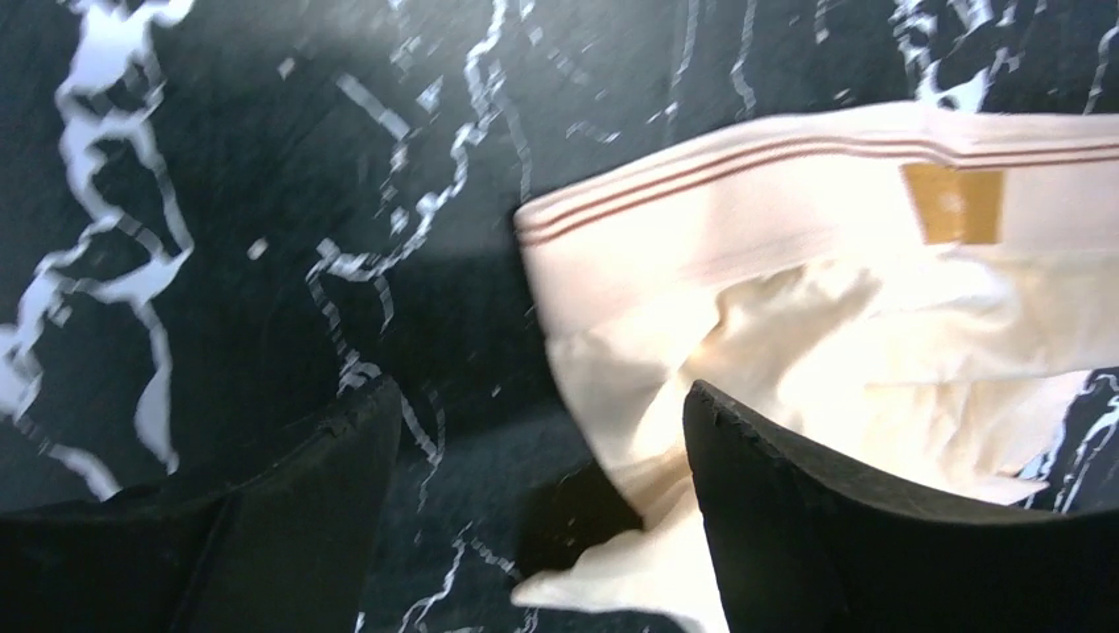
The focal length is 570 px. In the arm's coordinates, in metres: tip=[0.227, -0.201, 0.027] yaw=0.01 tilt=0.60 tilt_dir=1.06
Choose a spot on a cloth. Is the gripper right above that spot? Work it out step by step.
Cloth: at (849, 263)
Going straight down, the gripper lands at: (525, 369)
Error right in the image ≈ 0.087 m
Error up in the image ≈ 0.029 m
Image right, in the arm's axes = (cos(yaw), sin(yaw)) = (cos(0.01), sin(0.01)) = (1.000, 0.010)
Image up, in the arm's axes = (-sin(yaw), cos(yaw)) = (-0.010, 1.000)
Move = error right × image right + error up × image up = 0.087 × (1.000, 0.010) + 0.029 × (-0.010, 1.000) = (0.087, 0.030) m
Target = tip + move = (0.227, -0.201) + (0.087, 0.030) = (0.314, -0.171) m
Length of the move = √(0.087² + 0.030²) = 0.092 m
Lined up (within 0.02 m)? 0.092 ≥ 0.02, so no
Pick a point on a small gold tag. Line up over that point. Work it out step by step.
Small gold tag: at (957, 197)
Going straight down, the gripper lands at: (525, 369)
Error right in the image ≈ 0.134 m
Error up in the image ≈ 0.045 m
Image right, in the arm's axes = (cos(yaw), sin(yaw)) = (cos(0.01), sin(0.01)) = (1.000, 0.010)
Image up, in the arm's axes = (-sin(yaw), cos(yaw)) = (-0.010, 1.000)
Move = error right × image right + error up × image up = 0.134 × (1.000, 0.010) + 0.045 × (-0.010, 1.000) = (0.134, 0.046) m
Target = tip + move = (0.227, -0.201) + (0.134, 0.046) = (0.361, -0.155) m
Length of the move = √(0.134² + 0.046²) = 0.142 m
Already lined up (within 0.02 m)? 0.142 ≥ 0.02, so no
